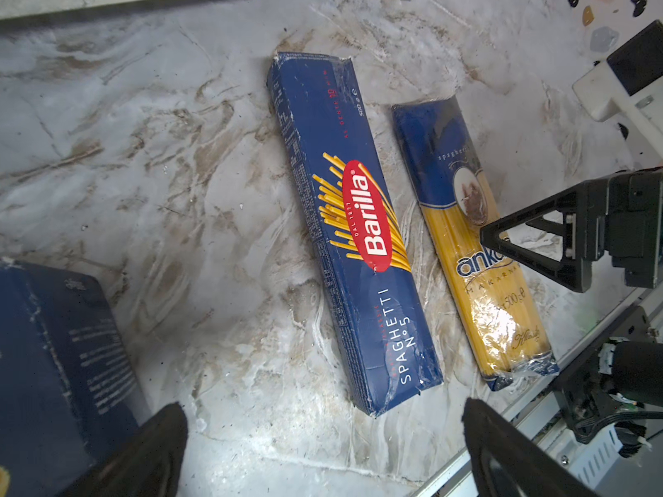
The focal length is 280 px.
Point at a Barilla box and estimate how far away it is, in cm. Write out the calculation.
Position in the image: (390, 361)
Edges: (304, 53), (401, 402)
Size in the image = sqrt((401 - 304)^2 + (402 - 53)^2) = 362 px
Physical size ≈ 26.3 cm
Distance from the camera = focal length * physical size / size in the image = 280 * 26.3 / 362 = 20.3 cm
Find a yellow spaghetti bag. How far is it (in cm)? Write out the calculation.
Position in the image: (495, 304)
Edges: (420, 103), (521, 373)
Size in the image = sqrt((521 - 420)^2 + (373 - 103)^2) = 288 px
Physical size ≈ 26.4 cm
Distance from the camera = focal length * physical size / size in the image = 280 * 26.4 / 288 = 25.7 cm
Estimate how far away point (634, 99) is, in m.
0.180
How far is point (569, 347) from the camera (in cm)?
32.9
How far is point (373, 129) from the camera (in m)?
0.278
